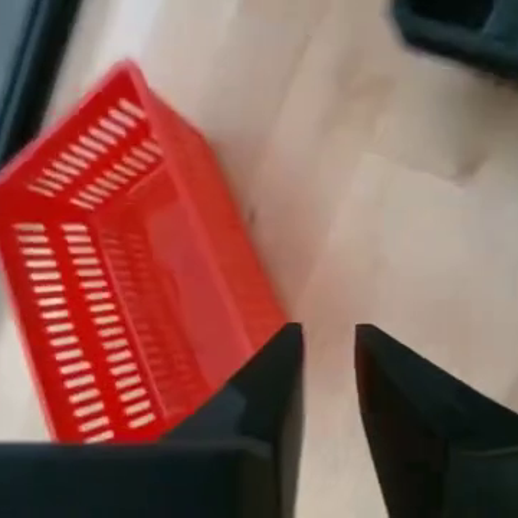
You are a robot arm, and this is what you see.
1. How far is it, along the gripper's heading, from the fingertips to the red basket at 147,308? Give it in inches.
5 in ahead.
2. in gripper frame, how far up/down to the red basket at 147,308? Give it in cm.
Move the gripper 5 cm down.
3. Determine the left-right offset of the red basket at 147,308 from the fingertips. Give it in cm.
Around 9 cm left.
